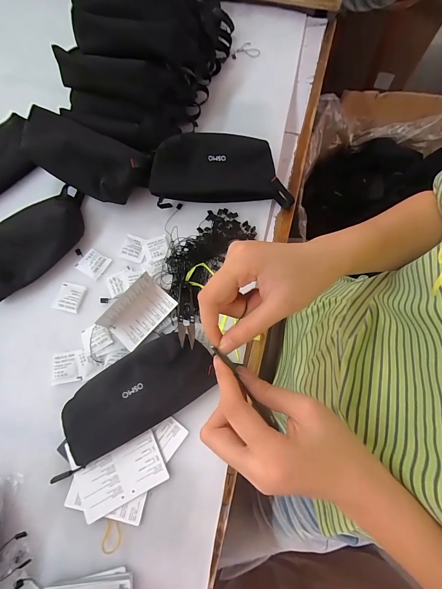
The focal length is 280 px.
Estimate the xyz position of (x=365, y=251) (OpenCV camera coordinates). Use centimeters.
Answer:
(12.9, -3.8, 24.6)

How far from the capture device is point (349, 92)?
77.1 cm

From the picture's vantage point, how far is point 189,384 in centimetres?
33.7

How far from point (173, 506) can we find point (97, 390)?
0.523ft

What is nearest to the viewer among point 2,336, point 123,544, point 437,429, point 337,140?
point 437,429

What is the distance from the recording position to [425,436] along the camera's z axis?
0.212 metres

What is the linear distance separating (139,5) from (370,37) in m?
1.279

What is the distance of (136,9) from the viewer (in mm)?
380

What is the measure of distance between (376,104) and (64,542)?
45.33 inches

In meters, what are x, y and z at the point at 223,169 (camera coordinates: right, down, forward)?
(0.004, -0.189, 0.419)

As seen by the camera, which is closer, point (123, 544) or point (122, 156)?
point (123, 544)

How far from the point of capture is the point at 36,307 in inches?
15.62

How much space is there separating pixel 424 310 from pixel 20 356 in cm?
46.7

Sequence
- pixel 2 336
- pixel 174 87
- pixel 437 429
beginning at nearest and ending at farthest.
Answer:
1. pixel 437 429
2. pixel 2 336
3. pixel 174 87

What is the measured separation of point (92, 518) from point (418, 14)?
6.277 ft

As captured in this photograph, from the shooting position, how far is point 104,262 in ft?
1.369

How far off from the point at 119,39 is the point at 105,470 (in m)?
0.583

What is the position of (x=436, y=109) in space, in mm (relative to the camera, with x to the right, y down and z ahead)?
(615, -529, 791)

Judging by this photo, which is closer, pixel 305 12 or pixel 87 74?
pixel 87 74

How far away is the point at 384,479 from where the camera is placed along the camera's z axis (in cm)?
19.9

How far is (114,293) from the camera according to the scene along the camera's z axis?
15.75 inches

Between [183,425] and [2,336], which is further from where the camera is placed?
[2,336]

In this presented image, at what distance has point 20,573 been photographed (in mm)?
292
